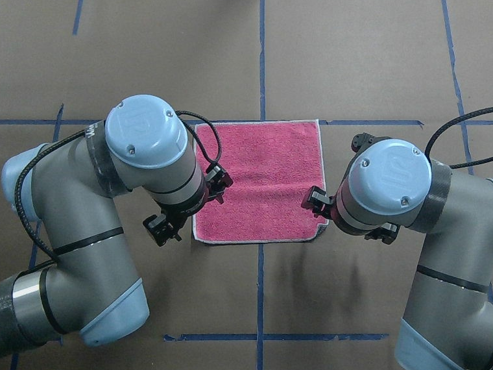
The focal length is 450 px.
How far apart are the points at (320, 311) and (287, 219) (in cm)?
16.8
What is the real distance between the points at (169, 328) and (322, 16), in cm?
70.3
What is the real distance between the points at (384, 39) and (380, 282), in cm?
51.4
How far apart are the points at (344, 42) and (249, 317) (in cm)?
59.5
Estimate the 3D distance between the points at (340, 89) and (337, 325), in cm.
45.9
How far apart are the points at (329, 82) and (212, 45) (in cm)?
26.2
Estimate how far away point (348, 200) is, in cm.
53.7
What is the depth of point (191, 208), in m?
0.620
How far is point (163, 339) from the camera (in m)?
0.756
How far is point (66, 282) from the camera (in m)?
0.469
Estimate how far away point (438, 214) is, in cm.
47.3
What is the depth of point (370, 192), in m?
0.455
